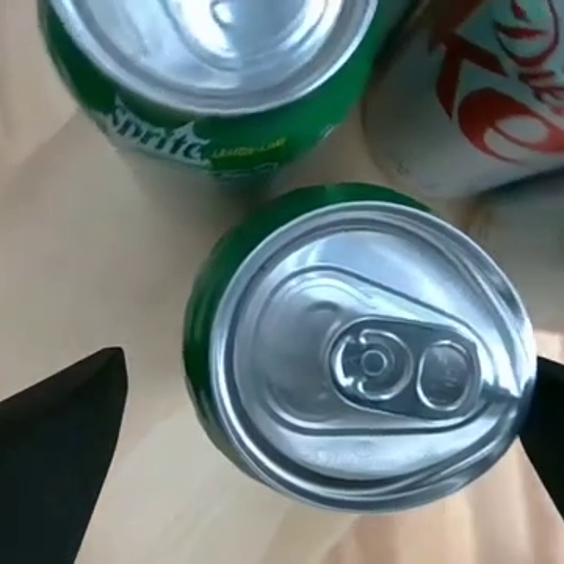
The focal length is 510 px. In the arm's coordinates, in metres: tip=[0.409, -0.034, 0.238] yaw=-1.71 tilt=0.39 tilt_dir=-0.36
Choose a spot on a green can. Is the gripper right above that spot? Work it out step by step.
Green can: pixel (361, 368)
Spot straight below the gripper: (328, 368)
Gap right in the image: about 0.001 m
Gap up in the image: about 0.002 m
Image right, in the arm's axes = (cos(yaw), sin(yaw)) = (cos(-1.71), sin(-1.71)) = (-0.139, -0.990)
Image up, in the arm's axes = (-sin(yaw), cos(yaw)) = (0.990, -0.139)
Move = gap right * image right + gap up * image up = 0.001 * (-0.139, -0.990) + 0.002 * (0.990, -0.139) = (0.002, -0.001) m
New position = tip + move = (0.409, -0.034) + (0.002, -0.001) = (0.411, -0.035) m
Distance to move = sqrt(0.002^2 + (-0.001)^2) = 0.002 m
Lined up (within 0.02 m)? 0.002 < 0.02, so yes
